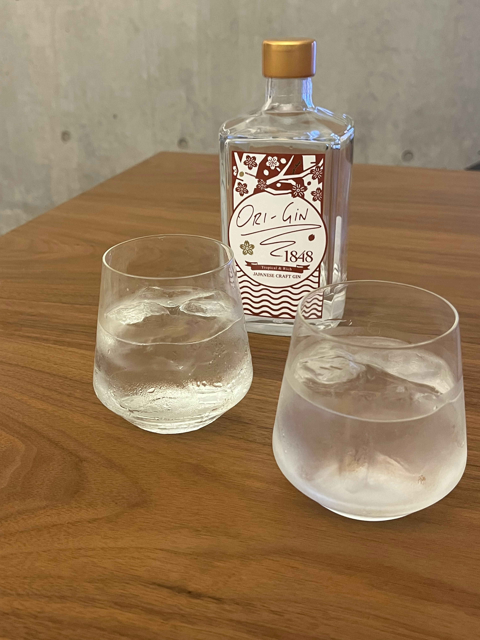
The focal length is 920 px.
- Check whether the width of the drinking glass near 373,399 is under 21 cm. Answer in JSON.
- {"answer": true}
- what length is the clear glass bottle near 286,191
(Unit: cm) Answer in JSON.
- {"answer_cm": 19.9}
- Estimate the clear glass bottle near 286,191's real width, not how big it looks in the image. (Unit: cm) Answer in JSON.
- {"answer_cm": 8.5}
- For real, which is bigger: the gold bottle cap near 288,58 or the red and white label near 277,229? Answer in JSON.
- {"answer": "red and white label"}
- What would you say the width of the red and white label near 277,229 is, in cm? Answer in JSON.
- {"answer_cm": 6.6}
